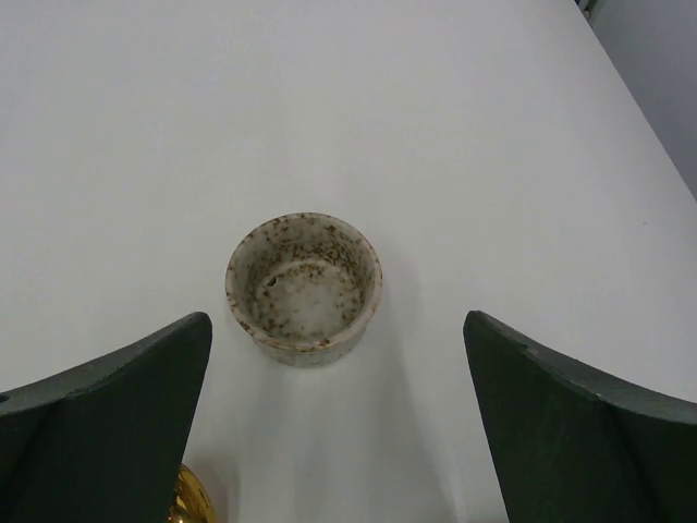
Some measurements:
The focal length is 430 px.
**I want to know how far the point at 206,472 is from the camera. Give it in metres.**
0.187 metres

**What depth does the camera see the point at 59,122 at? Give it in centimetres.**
28.8 centimetres

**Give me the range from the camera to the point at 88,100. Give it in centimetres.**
30.2 centimetres

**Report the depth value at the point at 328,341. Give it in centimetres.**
18.1 centimetres

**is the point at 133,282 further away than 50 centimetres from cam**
nope

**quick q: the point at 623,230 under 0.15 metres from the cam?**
nope

